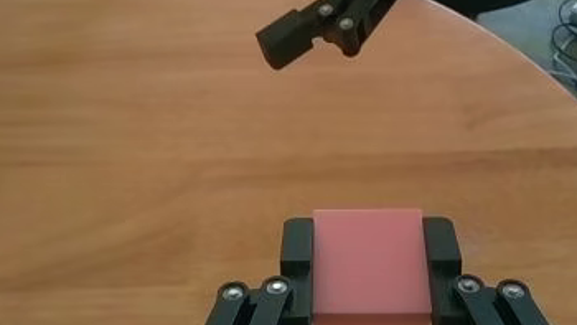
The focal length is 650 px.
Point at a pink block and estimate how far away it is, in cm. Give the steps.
Location: (371, 266)
Edge pixels: (314, 284), (427, 284)
Span in the image = 427 - 314 = 113 px
True span: about 2.7 cm
Distance from the camera = focal length * true span / span in the image = 650 * 2.7 / 113 = 15.5 cm
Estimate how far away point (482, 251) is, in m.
0.313
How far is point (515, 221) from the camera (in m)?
0.326
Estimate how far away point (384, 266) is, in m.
0.156
